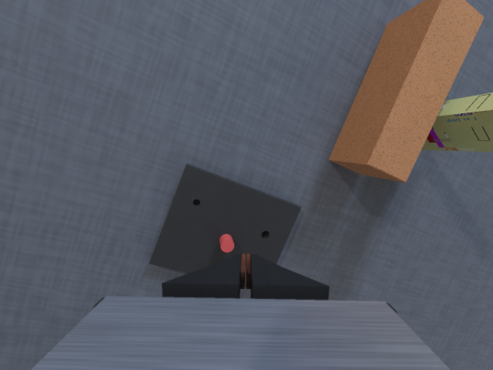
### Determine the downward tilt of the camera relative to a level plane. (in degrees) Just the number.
73

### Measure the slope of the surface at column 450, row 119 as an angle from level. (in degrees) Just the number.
89

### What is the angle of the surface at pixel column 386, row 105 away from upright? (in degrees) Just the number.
0

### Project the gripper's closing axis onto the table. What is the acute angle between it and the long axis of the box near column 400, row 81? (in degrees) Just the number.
69

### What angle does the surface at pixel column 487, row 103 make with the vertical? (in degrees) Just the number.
0

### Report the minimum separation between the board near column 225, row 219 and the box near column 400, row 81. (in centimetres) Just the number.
5

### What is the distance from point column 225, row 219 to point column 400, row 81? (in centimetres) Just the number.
17

